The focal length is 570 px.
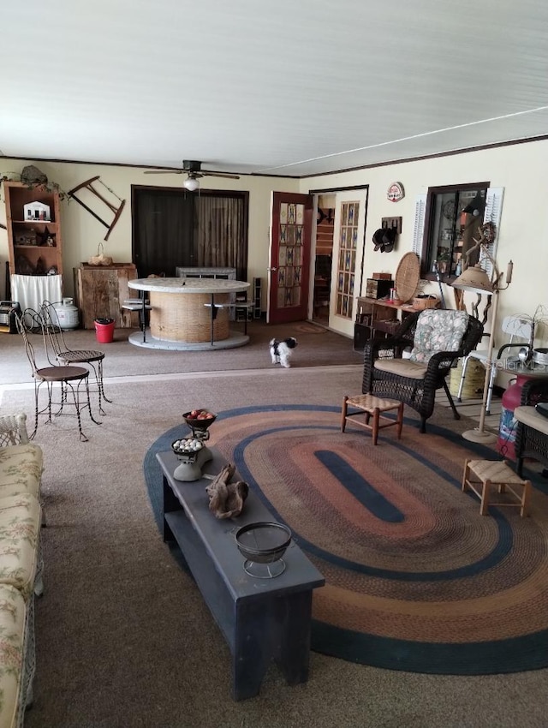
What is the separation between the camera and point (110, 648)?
2209 millimetres

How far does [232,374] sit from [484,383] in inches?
102

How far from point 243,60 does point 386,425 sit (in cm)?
271

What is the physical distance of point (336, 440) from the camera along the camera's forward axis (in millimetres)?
4375

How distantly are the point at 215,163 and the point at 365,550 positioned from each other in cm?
641

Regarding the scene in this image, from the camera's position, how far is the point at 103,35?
2.64 m

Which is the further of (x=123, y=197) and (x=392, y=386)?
(x=123, y=197)

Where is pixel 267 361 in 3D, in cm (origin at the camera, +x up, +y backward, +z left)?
(3, -676, 8)

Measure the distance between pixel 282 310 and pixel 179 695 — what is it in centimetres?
757

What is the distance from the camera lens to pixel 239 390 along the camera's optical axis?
556 cm

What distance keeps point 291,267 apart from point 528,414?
6.06 metres

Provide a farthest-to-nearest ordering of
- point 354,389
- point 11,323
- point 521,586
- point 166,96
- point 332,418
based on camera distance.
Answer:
1. point 11,323
2. point 354,389
3. point 332,418
4. point 166,96
5. point 521,586

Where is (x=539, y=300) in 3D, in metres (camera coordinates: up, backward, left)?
(0.58, -5.23, -2.43)

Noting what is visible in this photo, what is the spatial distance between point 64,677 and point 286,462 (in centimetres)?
210

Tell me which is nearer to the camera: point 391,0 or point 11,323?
point 391,0

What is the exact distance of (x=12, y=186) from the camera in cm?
796

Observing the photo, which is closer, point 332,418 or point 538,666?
point 538,666

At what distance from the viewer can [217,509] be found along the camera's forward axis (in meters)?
2.32

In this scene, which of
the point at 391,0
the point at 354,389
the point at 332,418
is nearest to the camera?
the point at 391,0

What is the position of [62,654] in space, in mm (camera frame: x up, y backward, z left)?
(-1106, -2172, 807)

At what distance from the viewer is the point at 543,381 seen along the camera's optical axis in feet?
12.9

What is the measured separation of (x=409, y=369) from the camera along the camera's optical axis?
16.1 feet

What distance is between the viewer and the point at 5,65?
126 inches
